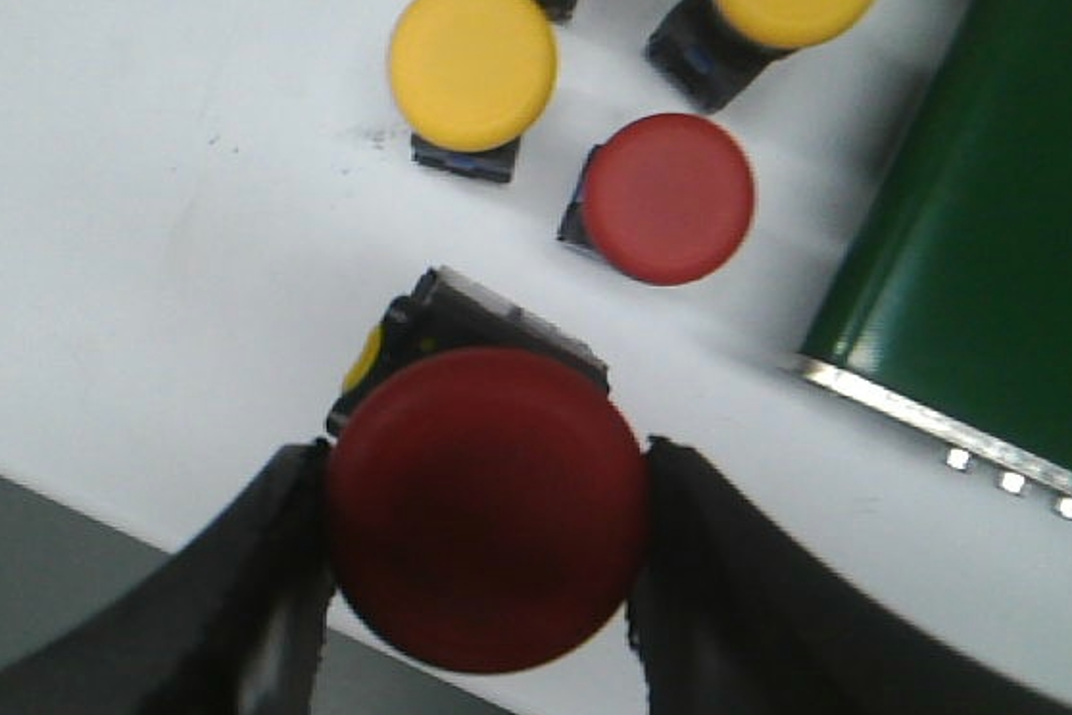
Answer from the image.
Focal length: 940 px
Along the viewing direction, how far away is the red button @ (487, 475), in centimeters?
about 11.0cm
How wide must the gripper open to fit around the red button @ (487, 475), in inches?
about 1.5in
